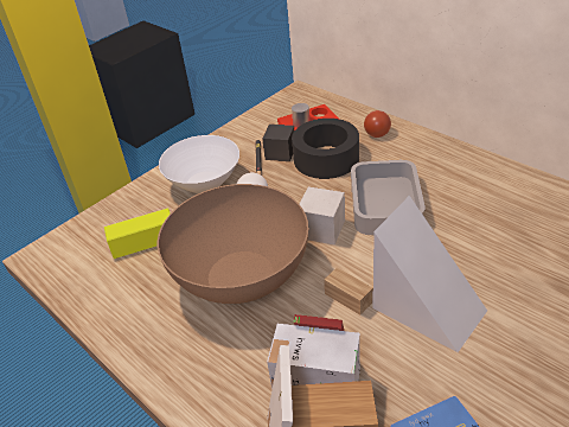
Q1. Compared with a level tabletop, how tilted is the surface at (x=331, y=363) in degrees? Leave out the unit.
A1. 1

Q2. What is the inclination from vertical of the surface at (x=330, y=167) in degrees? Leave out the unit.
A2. 0

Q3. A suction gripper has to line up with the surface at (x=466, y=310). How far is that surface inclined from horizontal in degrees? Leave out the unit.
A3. 49

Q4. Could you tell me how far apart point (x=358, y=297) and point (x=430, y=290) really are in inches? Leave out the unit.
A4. 3.7

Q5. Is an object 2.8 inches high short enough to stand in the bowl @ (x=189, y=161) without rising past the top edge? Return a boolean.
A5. false

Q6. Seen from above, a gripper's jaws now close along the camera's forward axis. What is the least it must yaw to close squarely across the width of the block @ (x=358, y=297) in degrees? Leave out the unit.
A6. 42

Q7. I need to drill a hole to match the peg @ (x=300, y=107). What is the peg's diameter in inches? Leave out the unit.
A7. 1.3

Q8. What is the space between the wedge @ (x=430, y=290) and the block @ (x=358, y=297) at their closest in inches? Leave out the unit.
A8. 0.2

